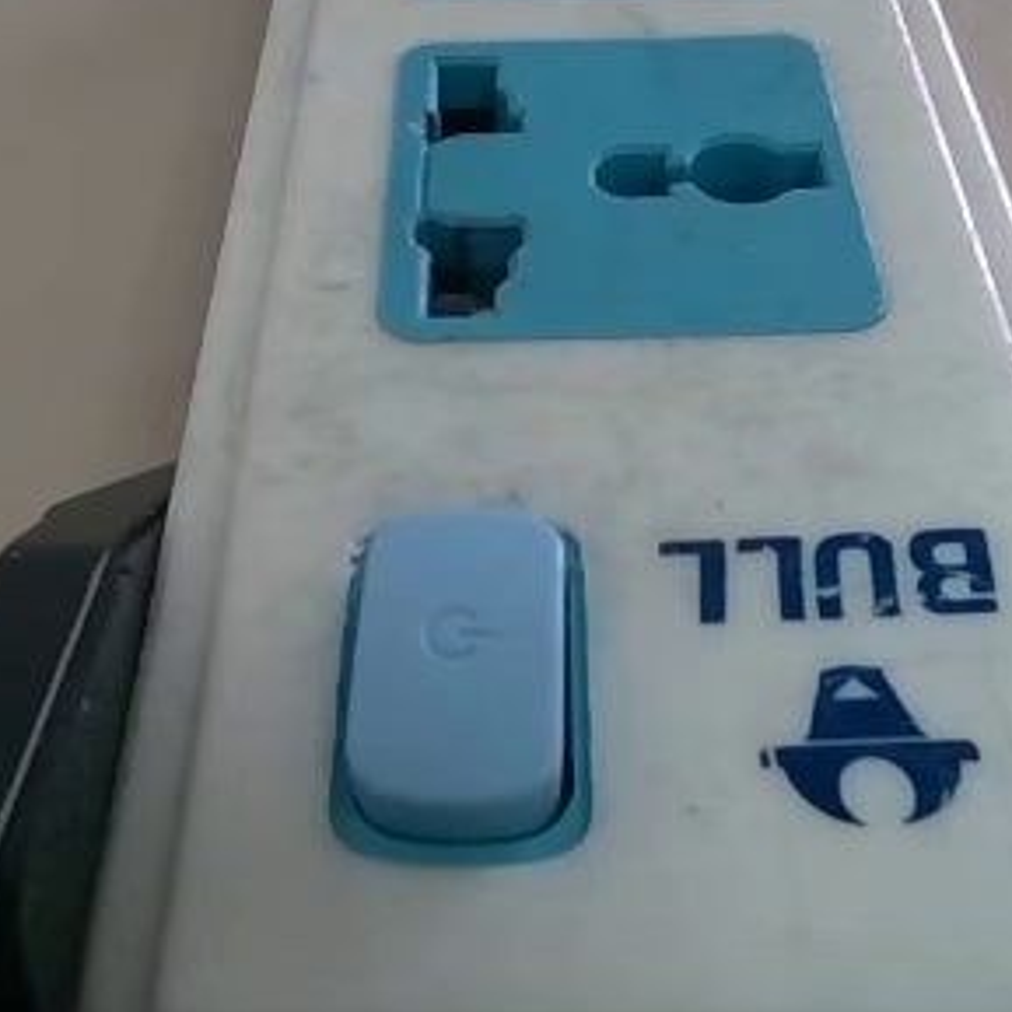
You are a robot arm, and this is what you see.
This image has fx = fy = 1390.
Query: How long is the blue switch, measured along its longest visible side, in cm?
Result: 1.8 cm
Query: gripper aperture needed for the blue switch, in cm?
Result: 1.2 cm
